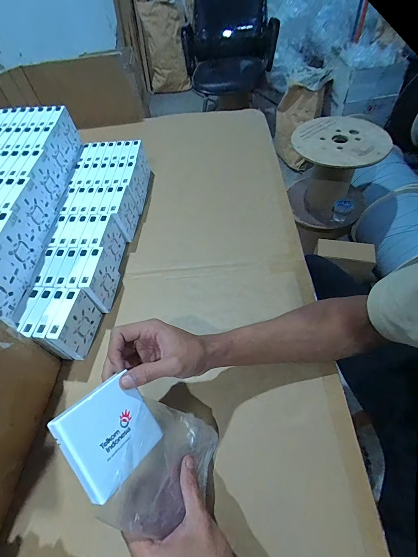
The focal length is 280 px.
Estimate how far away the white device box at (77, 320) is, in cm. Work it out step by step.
Opposite edges: (84, 293), (59, 352)
True span ≈ 10.3 cm
Span in pixels = √((84 - 59)² + (352 - 293)²) = 64 px
Depth = focal length × true span / span in pixels = 280 × 10.3 / 64 = 45.1 cm
